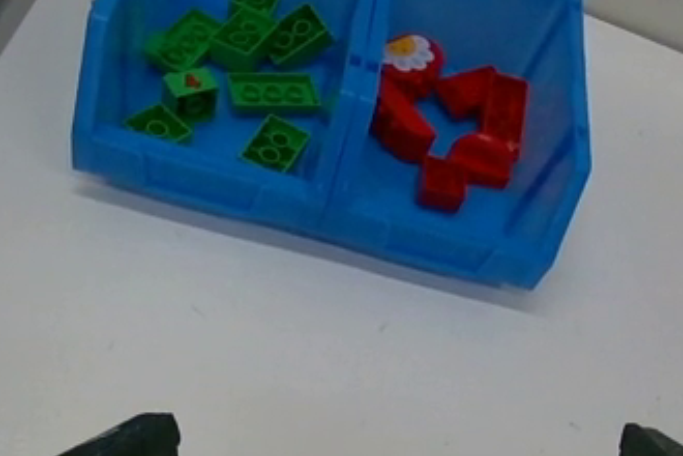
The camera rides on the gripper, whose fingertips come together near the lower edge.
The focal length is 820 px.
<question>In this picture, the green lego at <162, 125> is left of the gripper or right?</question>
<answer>left</answer>
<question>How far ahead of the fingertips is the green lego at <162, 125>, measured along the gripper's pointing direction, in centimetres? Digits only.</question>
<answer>35.9</answer>
